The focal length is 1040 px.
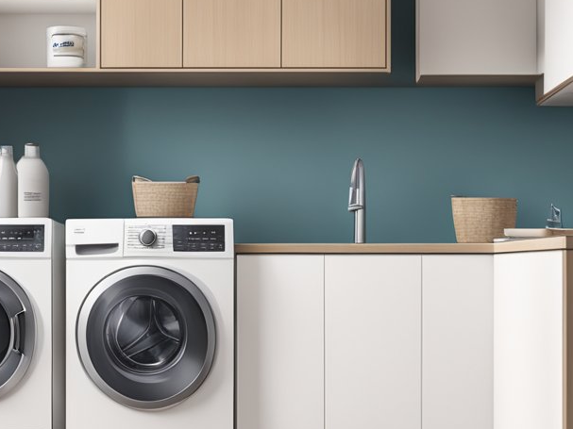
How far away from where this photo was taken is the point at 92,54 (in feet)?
13.2

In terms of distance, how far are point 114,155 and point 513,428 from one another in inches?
74.4

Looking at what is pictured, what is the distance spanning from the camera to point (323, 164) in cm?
421

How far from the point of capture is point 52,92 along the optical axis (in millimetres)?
4185

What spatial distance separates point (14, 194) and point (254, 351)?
1.06 meters

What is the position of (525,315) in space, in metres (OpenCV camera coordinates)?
(0.74, 0.31, 3.26)

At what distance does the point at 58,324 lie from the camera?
3.52 meters

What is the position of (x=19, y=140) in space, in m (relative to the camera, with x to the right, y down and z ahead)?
(-1.09, -0.30, 4.18)

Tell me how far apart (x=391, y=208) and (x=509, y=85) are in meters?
0.69

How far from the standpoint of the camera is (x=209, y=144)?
420 centimetres

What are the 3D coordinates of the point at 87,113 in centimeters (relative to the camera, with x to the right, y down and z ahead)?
(-81, -41, 419)

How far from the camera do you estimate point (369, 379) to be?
3555 millimetres

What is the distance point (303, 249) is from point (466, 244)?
0.56 metres

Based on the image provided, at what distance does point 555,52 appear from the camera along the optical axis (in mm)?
3727

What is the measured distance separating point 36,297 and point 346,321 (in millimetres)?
1058

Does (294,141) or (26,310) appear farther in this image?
(294,141)

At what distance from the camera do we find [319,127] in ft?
13.9

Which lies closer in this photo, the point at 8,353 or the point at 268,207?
the point at 8,353

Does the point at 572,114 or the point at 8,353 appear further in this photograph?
the point at 572,114

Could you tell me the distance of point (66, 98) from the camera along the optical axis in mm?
4188

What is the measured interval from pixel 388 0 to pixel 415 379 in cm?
139
